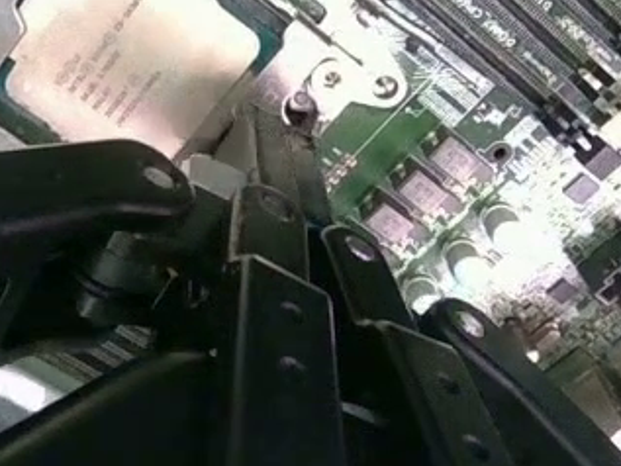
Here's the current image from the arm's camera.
camera distance: the surface at x=151, y=459 less than the surface at x=169, y=136? Answer yes or no.
Answer: Yes
Where along the depth axis is the surface at x=275, y=347, counting from the camera?
Answer: Its depth is about 8.6 cm.
Range to the surface at x=75, y=294?
Answer: The depth is 10.6 cm.
The surface at x=304, y=157 is how far from the camera?
Answer: 15.5 cm or so.
Find the distance between the surface at x=134, y=69 and the camera.
Answer: It's about 15.7 cm away.
